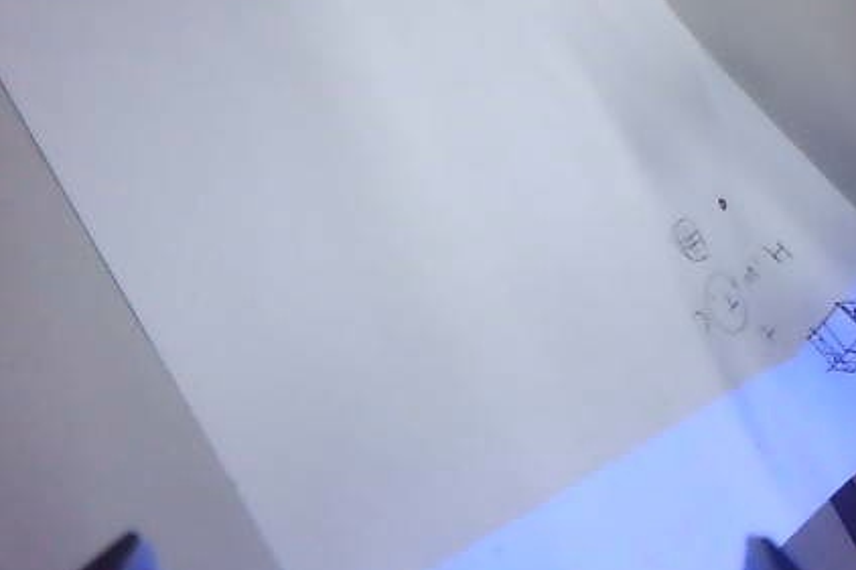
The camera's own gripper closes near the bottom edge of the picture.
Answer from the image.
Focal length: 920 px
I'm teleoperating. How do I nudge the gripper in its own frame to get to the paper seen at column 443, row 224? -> 2 centimetres left / 6 centimetres down / 15 centimetres forward
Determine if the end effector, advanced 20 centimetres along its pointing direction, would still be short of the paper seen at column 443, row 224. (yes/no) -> no
